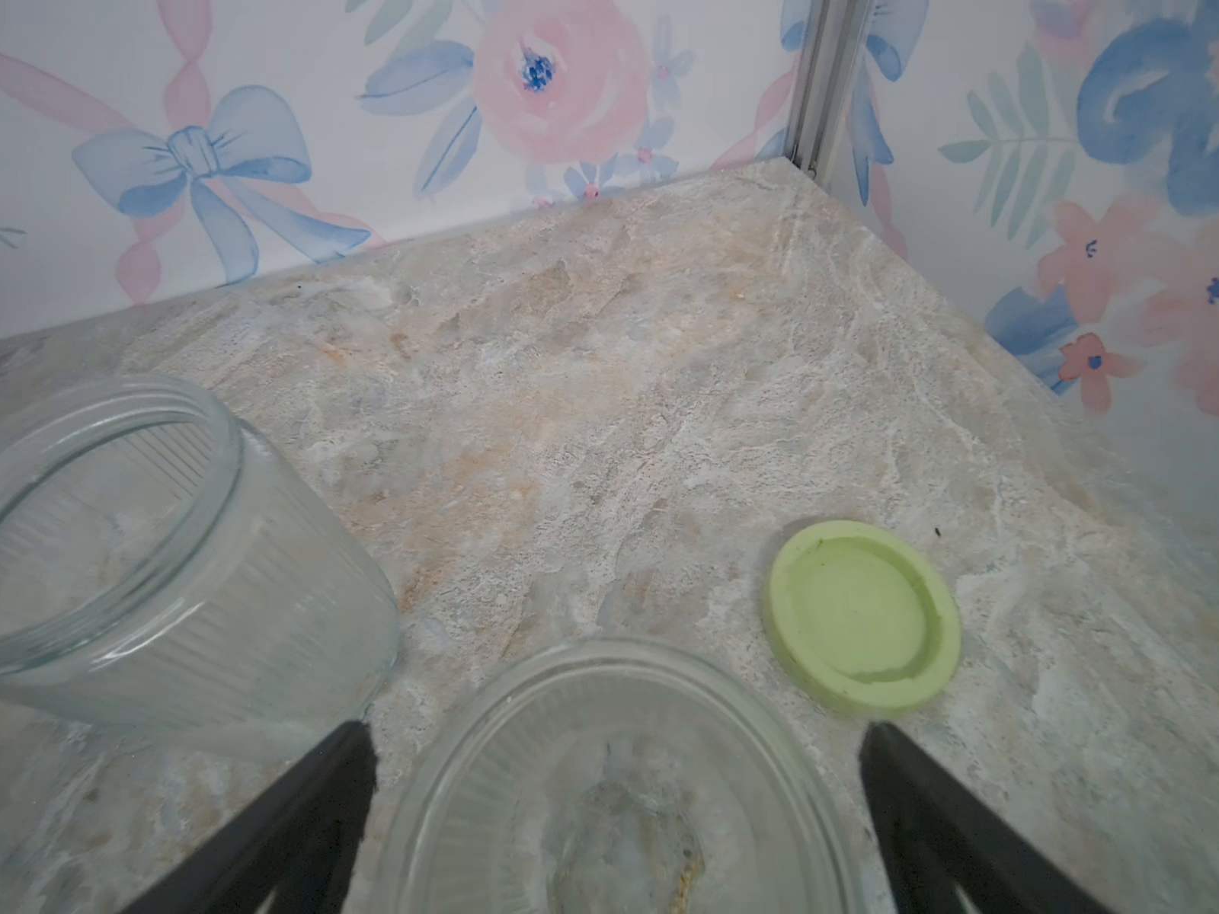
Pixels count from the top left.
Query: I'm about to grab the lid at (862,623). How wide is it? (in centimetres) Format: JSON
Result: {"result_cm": 8.3}
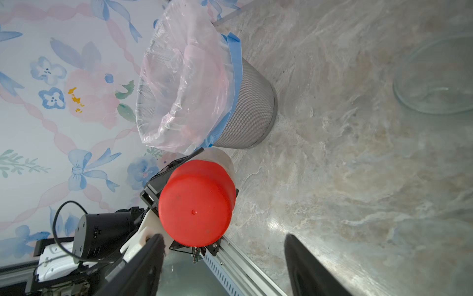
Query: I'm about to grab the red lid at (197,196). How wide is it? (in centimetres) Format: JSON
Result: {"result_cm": 5.9}
